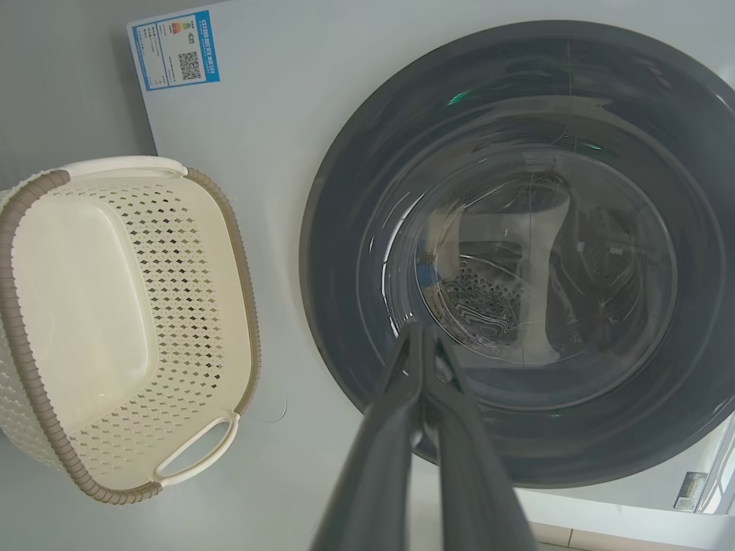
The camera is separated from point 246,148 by 15.5 inches.
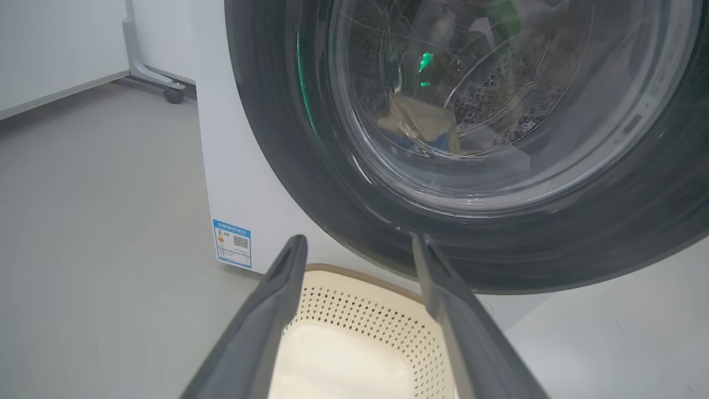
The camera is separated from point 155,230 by 20.1 inches.
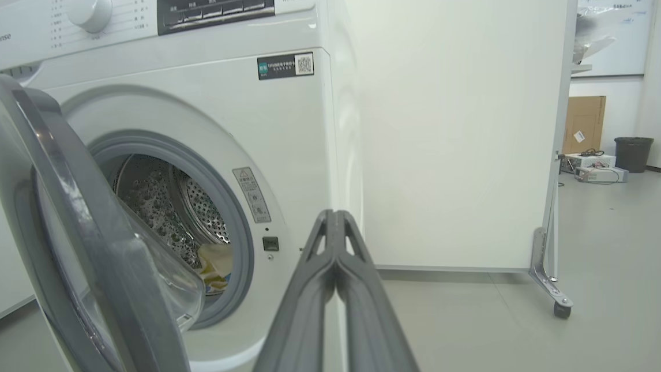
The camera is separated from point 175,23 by 11.2 inches.
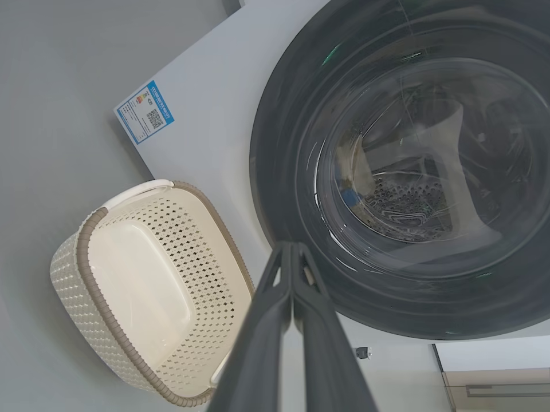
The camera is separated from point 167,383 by 15.0 inches.
